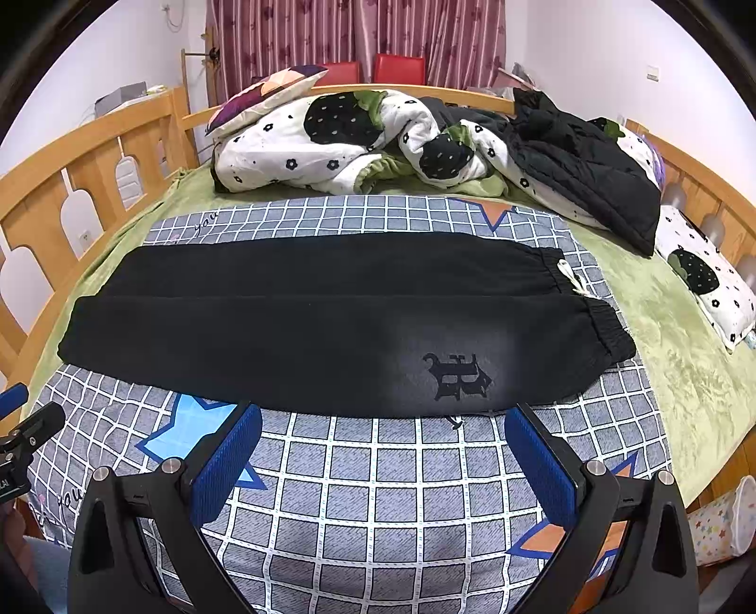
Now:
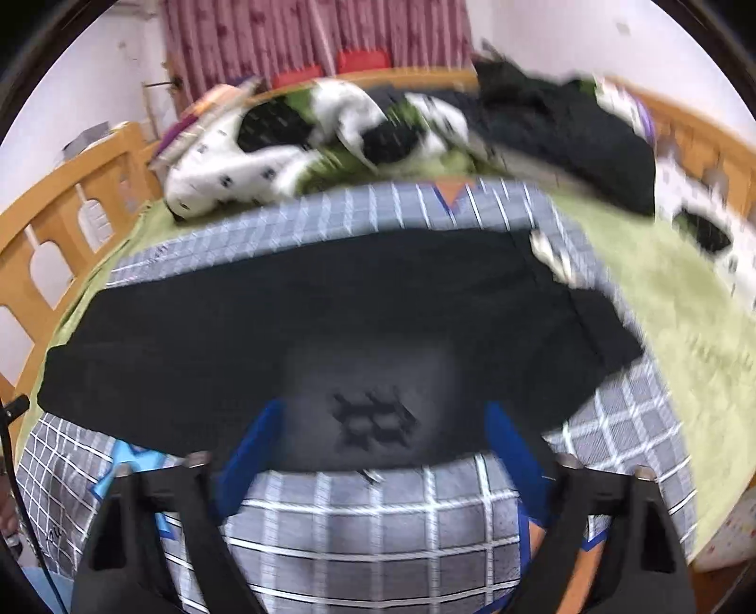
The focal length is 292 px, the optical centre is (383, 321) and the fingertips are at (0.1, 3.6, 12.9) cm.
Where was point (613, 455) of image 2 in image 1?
[613, 423]
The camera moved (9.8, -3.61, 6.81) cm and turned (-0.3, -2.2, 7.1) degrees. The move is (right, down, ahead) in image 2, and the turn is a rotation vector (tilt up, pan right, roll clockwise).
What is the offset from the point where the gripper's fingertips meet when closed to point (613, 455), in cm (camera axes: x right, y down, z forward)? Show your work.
Match in image 1: (613, 423)
Lens distortion: too large to triangulate
Depth by eye ~ 17.9 cm
Right of the camera ~ 20.6 cm
Down from the camera ~ 12.0 cm
Offset = (right, down, depth) - fingertips = (20.6, 12.0, 17.9) - (0.1, 3.6, 12.9) = (20.5, 8.4, 5.0) cm
Is that point where the fingertips would close? no
